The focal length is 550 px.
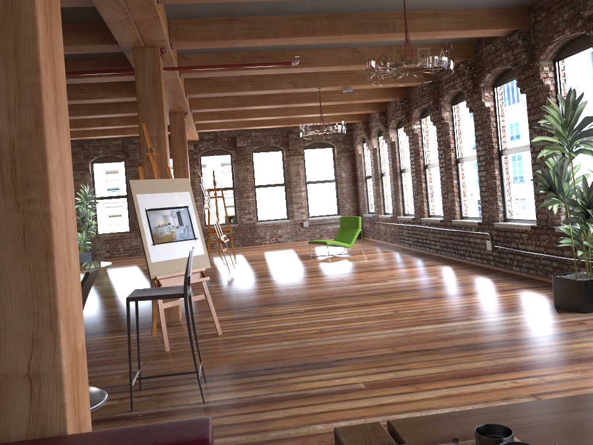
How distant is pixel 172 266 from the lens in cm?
518

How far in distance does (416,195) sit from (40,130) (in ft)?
32.7

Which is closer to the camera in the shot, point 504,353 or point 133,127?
point 504,353

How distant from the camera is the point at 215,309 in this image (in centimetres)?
671

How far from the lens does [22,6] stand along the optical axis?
5.59 ft

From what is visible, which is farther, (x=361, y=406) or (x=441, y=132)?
(x=441, y=132)

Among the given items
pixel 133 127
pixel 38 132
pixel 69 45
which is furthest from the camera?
pixel 133 127

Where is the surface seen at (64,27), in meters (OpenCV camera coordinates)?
(-2.54, -2.13, 5.87)

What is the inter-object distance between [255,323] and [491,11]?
4.62 metres

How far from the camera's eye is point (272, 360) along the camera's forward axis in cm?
442

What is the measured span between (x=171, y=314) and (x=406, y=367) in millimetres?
3060

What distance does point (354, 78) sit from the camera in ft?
30.6

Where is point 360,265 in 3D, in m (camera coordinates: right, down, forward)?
(1.13, 0.76, 9.73)

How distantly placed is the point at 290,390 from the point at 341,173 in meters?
12.4

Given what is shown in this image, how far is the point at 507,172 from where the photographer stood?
7.90 m

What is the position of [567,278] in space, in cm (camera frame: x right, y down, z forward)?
(265, 54, 543)

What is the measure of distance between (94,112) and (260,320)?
247 inches

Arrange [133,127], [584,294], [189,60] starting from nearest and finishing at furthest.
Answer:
[584,294], [189,60], [133,127]

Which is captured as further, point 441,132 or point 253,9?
point 441,132

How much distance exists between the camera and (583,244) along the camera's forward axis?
17.3 feet

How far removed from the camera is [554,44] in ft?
20.6

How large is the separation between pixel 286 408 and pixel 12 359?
198cm

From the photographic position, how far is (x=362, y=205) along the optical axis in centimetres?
1546
